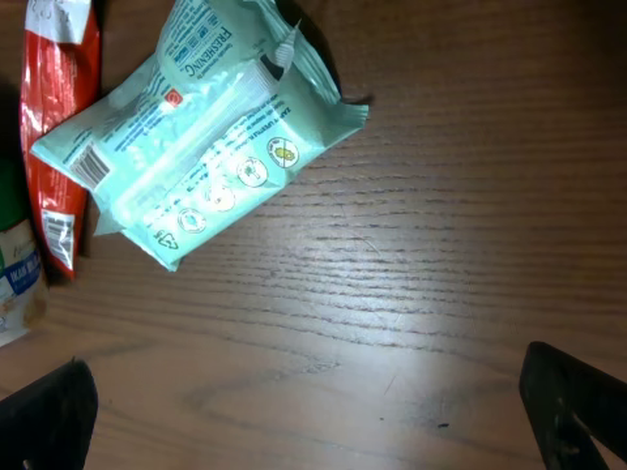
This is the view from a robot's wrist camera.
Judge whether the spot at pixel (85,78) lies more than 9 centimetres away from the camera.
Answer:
Yes
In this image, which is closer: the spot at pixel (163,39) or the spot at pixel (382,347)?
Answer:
The spot at pixel (163,39)
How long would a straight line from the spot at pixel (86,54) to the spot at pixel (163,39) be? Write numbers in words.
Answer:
Five centimetres
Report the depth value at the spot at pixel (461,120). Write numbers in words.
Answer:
Sixteen centimetres
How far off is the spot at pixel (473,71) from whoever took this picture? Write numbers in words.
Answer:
Fifteen centimetres
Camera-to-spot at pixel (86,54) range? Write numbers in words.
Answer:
Seventeen centimetres
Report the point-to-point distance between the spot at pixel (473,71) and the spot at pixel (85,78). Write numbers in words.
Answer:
Fifteen centimetres
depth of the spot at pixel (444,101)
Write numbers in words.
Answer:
Sixteen centimetres
